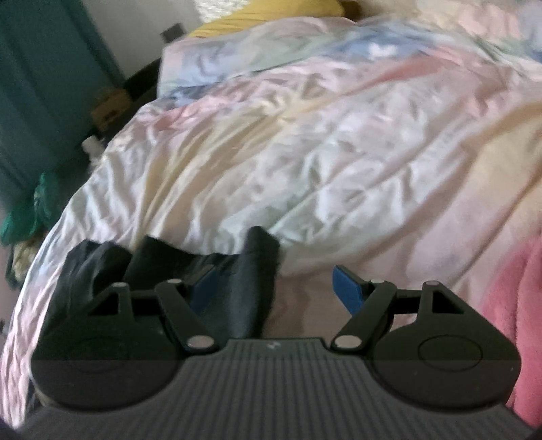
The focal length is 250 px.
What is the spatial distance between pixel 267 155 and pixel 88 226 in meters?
0.372

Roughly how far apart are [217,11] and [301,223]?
47.59 inches

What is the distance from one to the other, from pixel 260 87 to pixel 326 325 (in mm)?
476

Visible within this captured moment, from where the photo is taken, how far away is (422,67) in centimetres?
34.3

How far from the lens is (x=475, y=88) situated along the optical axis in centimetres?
27.7

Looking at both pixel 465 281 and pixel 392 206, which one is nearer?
pixel 465 281

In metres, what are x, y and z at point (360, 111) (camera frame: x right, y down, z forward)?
(0.115, -0.146, 0.317)

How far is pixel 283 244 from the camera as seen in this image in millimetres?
245

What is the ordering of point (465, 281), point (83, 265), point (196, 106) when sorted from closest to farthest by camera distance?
point (465, 281) < point (83, 265) < point (196, 106)

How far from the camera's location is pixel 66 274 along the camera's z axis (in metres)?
0.305

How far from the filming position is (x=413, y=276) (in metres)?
0.185

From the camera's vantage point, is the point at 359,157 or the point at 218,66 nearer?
the point at 359,157

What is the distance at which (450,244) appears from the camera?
18.4 cm

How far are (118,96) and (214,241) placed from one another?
5.334 ft

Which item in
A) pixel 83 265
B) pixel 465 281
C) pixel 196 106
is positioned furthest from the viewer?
pixel 196 106

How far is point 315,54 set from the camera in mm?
490

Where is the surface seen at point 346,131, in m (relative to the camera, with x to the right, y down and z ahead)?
(0.089, -0.110, 0.305)

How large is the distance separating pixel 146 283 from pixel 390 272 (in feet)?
0.841

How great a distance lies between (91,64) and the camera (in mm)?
1325

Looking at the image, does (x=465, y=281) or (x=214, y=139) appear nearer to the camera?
(x=465, y=281)

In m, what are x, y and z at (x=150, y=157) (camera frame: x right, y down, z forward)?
(-0.259, -0.122, 0.462)

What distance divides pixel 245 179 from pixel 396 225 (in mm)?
194

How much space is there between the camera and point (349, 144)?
29.1 cm
